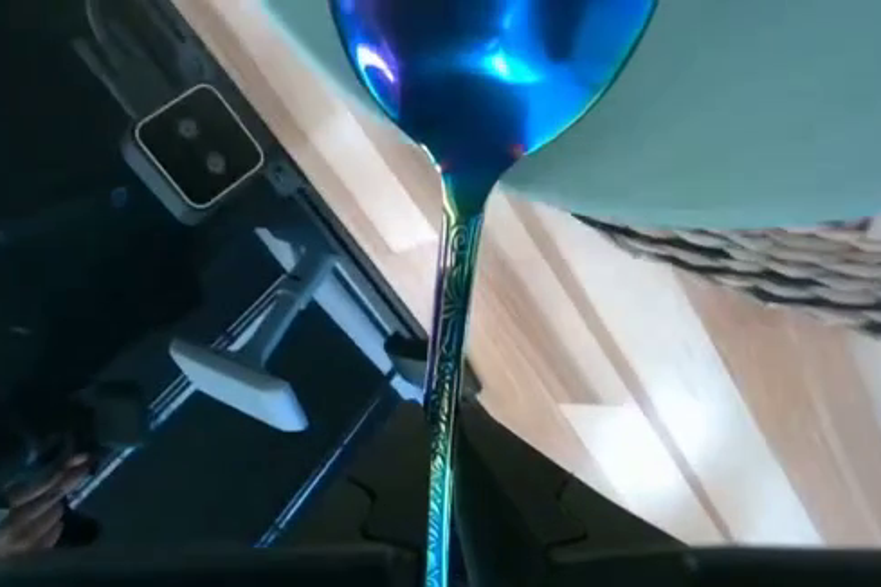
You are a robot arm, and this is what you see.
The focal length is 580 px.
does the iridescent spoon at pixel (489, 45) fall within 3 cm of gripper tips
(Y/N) N
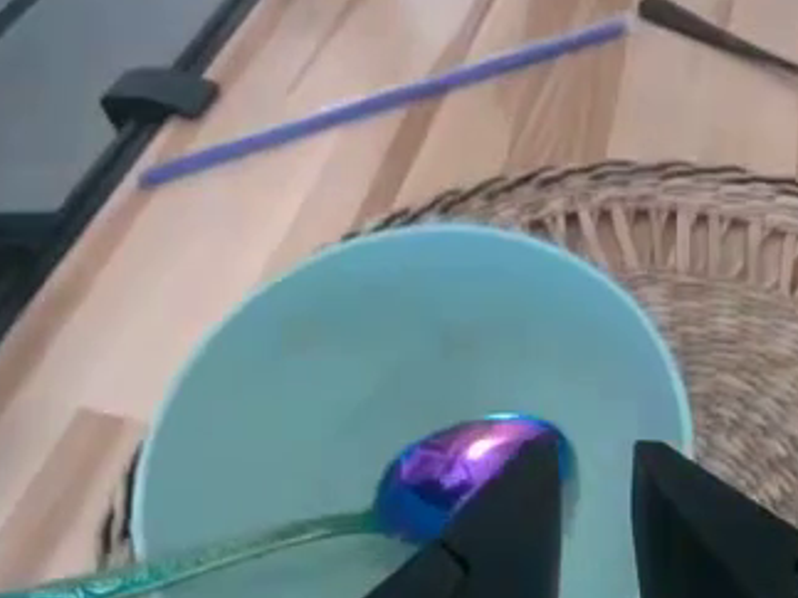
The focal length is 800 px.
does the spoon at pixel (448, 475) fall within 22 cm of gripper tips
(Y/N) Y
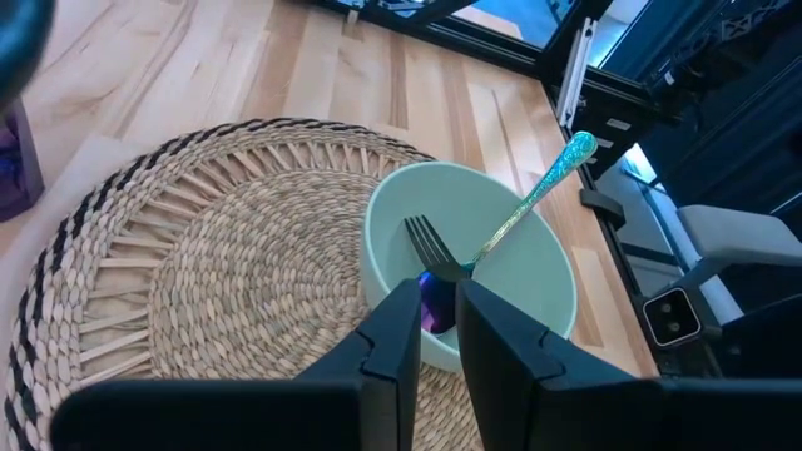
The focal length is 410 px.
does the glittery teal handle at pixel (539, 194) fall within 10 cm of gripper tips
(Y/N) N
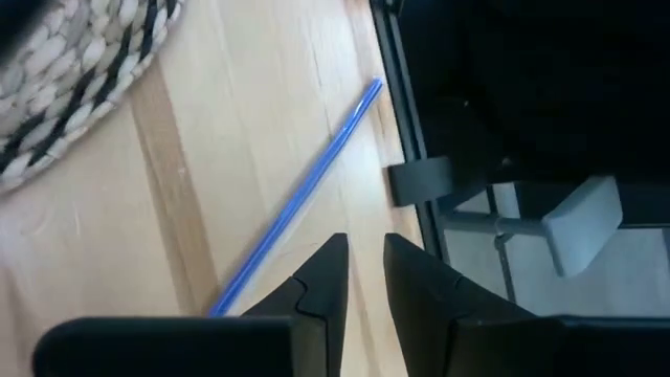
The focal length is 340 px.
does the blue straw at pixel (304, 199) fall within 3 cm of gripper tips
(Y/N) N
